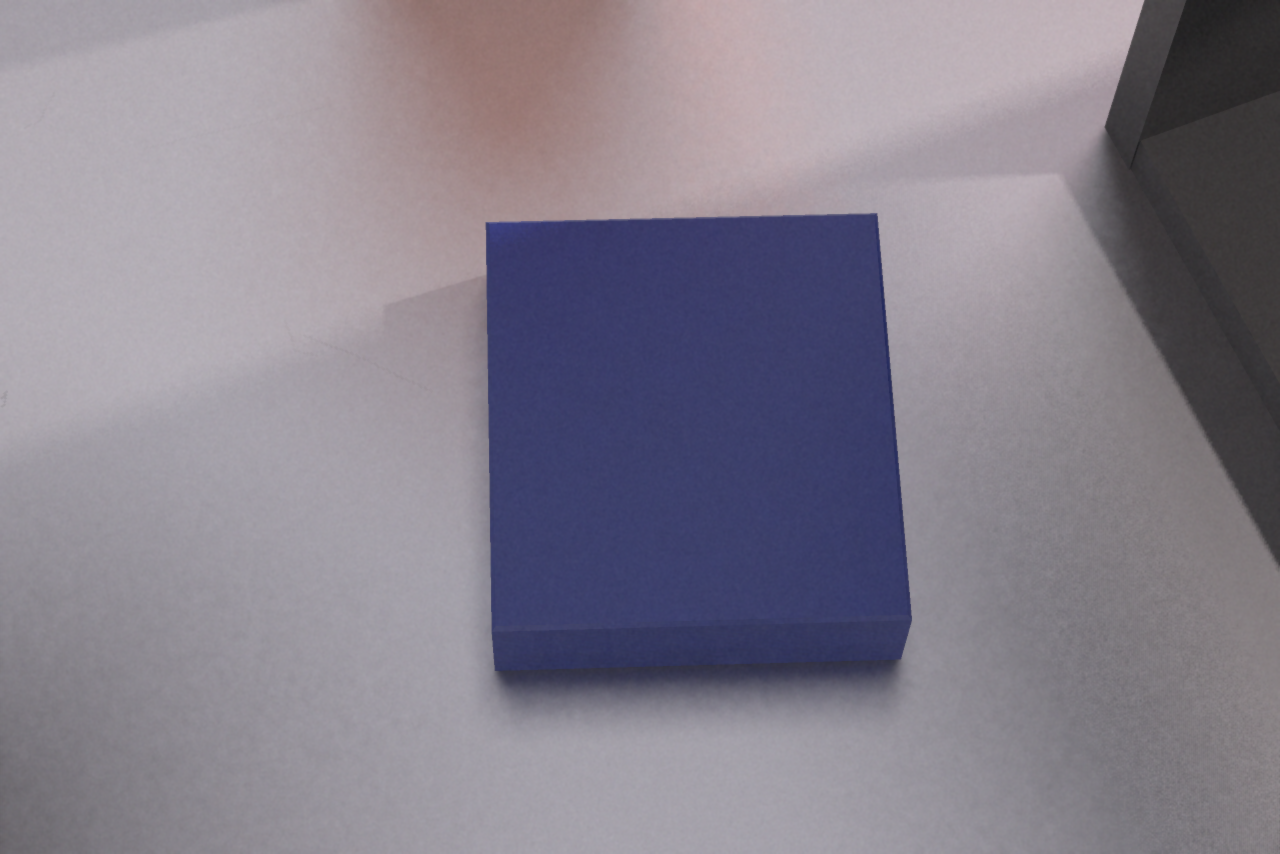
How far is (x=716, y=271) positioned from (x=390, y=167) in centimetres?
8.0

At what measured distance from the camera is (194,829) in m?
0.52

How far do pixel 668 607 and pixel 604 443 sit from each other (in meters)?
0.04

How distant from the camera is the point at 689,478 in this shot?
532 mm

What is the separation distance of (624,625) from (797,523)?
0.128ft

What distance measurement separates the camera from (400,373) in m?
0.57

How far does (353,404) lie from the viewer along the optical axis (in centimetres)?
56.3

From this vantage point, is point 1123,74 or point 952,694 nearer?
point 952,694

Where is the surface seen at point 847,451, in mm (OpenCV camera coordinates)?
(40, 5, 536)

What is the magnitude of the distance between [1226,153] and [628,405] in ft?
0.46

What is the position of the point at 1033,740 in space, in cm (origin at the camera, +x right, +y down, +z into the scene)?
(7.5, 6.0, 53.4)

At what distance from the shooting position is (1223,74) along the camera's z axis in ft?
1.86

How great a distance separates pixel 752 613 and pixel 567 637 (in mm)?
35

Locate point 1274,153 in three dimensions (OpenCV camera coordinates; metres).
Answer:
(0.132, -0.057, 0.579)

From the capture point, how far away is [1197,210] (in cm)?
57.3

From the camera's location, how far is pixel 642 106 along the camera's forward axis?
59.5 centimetres

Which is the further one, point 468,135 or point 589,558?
point 468,135

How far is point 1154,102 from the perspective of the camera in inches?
22.31

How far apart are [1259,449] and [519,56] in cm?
17.7

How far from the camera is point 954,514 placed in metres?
0.55
